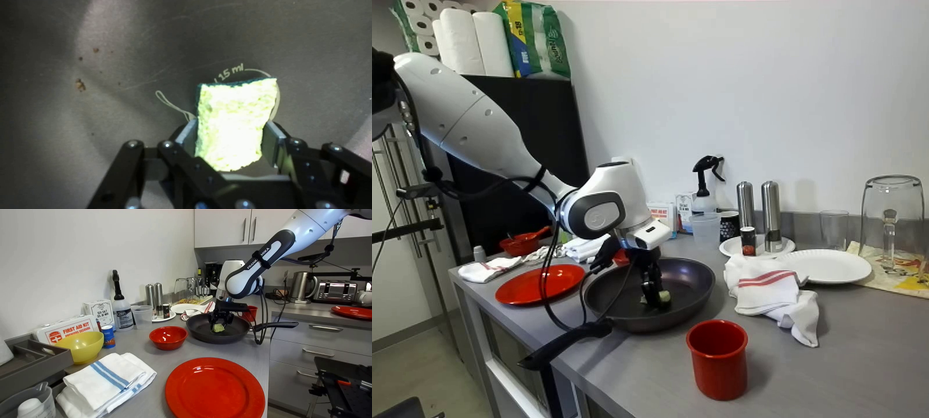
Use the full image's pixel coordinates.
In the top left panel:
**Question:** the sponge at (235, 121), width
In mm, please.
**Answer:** 46 mm

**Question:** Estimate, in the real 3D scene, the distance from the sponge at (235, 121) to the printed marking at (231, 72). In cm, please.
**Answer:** 3.5 cm

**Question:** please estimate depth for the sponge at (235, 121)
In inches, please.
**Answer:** 5.5 in

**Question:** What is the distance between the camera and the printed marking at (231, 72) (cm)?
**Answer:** 14.7 cm

